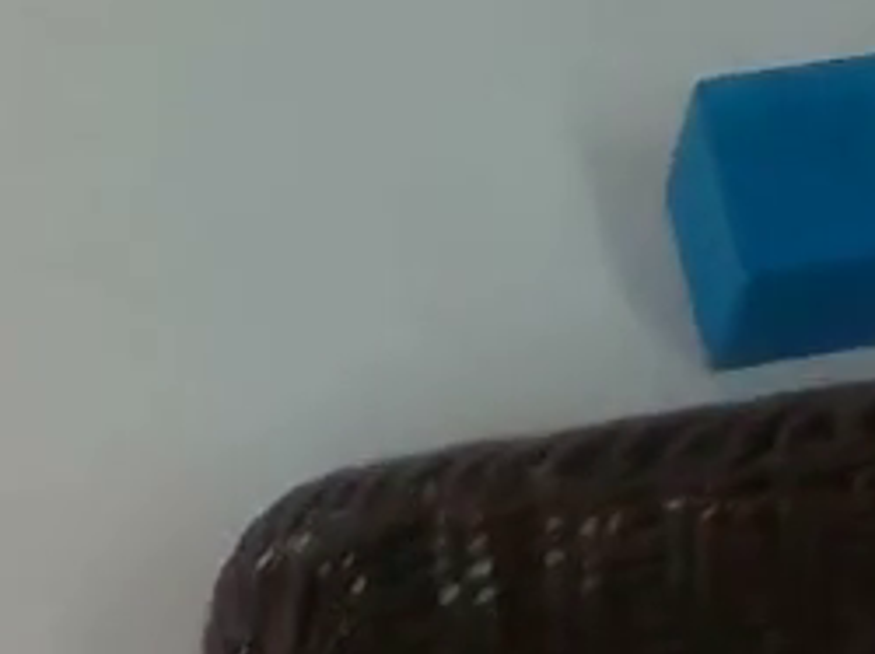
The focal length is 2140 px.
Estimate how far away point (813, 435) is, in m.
0.408
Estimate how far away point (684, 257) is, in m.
0.493
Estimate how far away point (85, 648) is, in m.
0.443
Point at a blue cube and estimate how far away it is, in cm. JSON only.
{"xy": [810, 204], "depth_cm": 45.7}
